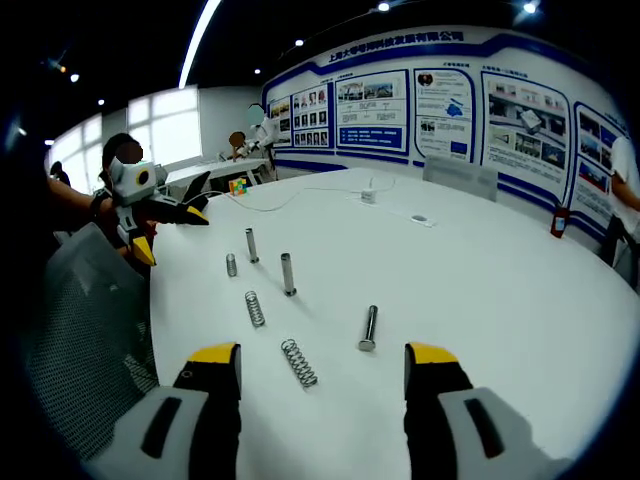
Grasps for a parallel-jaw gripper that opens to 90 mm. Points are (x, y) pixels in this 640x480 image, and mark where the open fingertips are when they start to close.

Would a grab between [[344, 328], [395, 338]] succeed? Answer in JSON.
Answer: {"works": true}

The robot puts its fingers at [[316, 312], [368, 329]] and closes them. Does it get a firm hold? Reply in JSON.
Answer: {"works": false, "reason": "finger_hits_object"}

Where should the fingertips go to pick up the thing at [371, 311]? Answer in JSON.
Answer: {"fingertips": [[356, 326], [384, 330]]}

